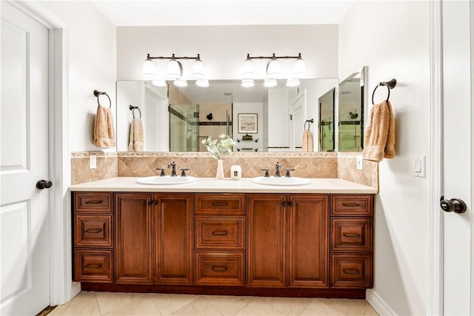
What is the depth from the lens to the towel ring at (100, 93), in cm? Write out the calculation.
Opposite edges: (94, 90), (110, 108)
Actual size parallel to the image plane ≈ 21.1 cm
Size in the image = √((110 - 94)² + (108 - 90)²) = 24 px
Focal length ≈ 250 px
Distance = focal length · actual size / size in the image = 250 · 21.1 / 24 = 219.8 cm
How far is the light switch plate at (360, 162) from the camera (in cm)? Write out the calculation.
Opposite edges: (359, 155), (360, 170)
Actual size parallel to the image plane ≈ 12.2 cm
Size in the image = √((360 - 359)² + (170 - 155)²) = 15 px
Distance = focal length · actual size / size in the image = 250 · 12.2 / 15 = 203.3 cm
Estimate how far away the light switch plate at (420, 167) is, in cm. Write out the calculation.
Opposite edges: (420, 155), (419, 177)
Actual size parallel to the image plane ≈ 11.5 cm
Size in the image = √((420 - 419)² + (177 - 155)²) = 22 px
Distance = focal length · actual size / size in the image = 250 · 11.5 / 22 = 130.7 cm
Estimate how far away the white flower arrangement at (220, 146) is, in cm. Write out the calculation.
Opposite edges: (209, 154), (232, 138)
Actual size parallel to the image plane ≈ 26.9 cm
Size in the image = √((232 - 209)² + (154 - 138)²) = 28 px
Distance = focal length · actual size / size in the image = 250 · 26.9 / 28 = 240.2 cm
